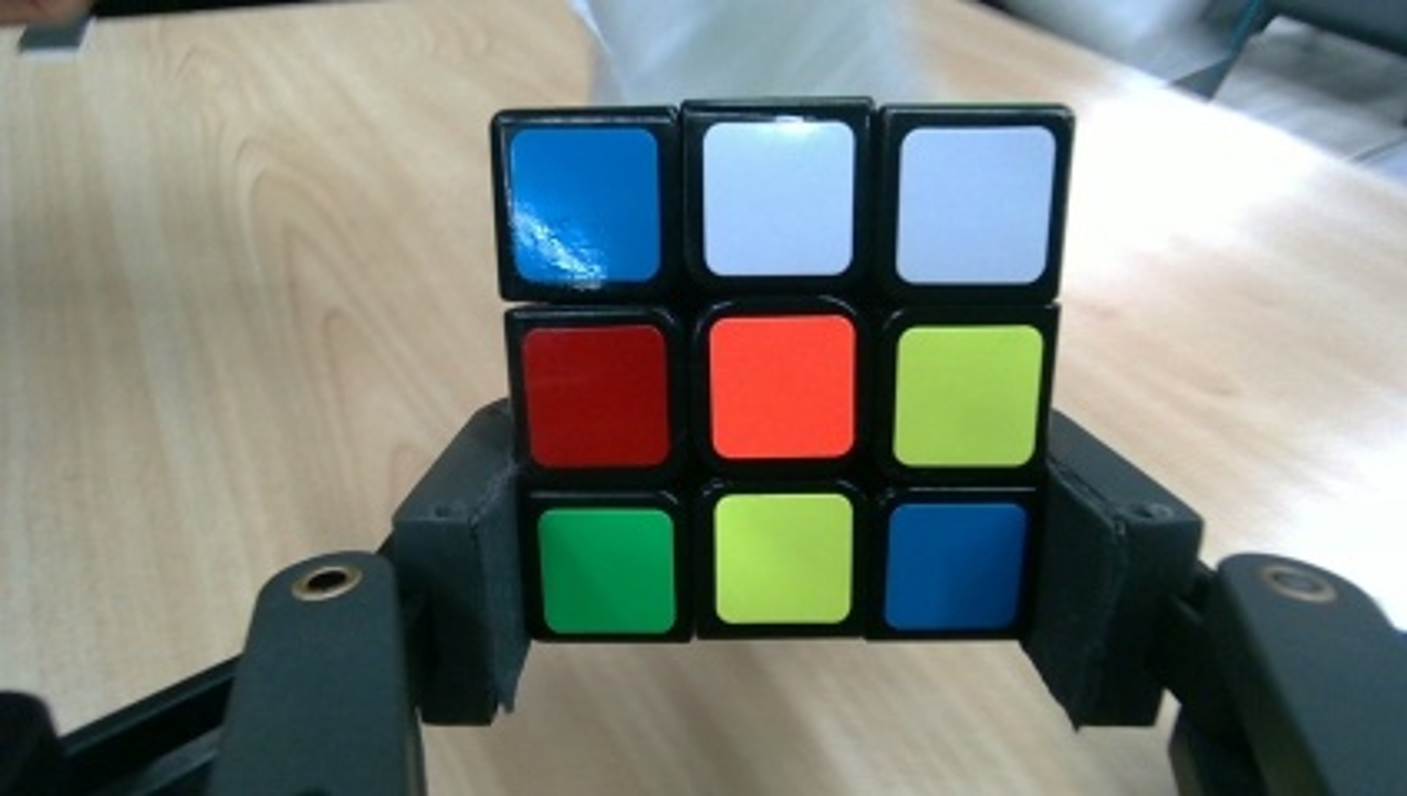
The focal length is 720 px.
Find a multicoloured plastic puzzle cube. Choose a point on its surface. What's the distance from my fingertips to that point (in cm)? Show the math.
Where the fingertips would meet: pixel (758, 439), depth: about 11.2 cm
Multicoloured plastic puzzle cube: pixel (778, 257), depth: about 7.5 cm
Forward = object depth - fingertip depth = 7.5 - 11.2 = -3.7 cm
Right of the fingertips: about -0.1 cm
Down from the fingertips: about -2.1 cm
Straight-line distance = sqrt(forward^2 + right^2 + down^2) = sqrt((-3.7)^2 + (-0.1)^2 + (-2.1)^2) = 4.3 cm
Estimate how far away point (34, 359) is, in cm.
18.5
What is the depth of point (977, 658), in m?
0.150
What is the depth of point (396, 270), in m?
0.225
